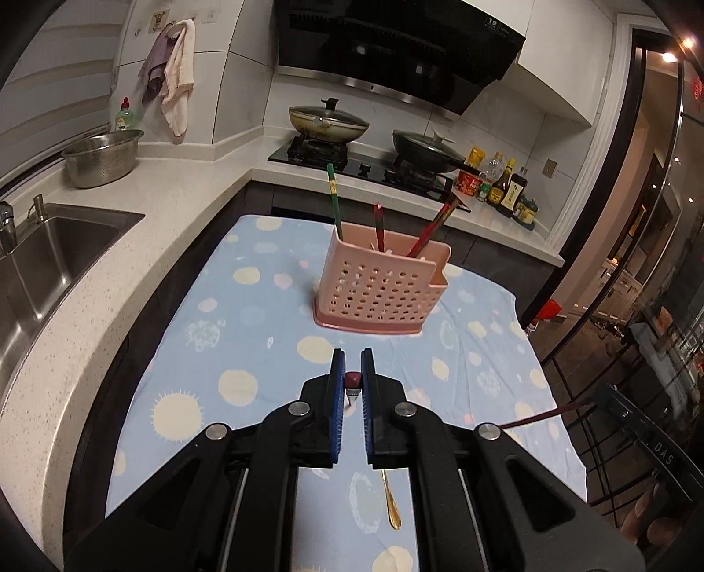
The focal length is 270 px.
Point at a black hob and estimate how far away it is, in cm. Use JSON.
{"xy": [304, 152], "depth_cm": 91.7}
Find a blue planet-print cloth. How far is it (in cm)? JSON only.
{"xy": [243, 342], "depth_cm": 33.6}
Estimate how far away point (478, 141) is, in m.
1.187
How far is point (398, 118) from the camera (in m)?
1.127
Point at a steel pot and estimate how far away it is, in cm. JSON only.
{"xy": [324, 124], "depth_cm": 80.7}
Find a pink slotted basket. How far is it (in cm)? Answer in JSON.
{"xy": [370, 291], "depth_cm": 36.6}
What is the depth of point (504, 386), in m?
0.397
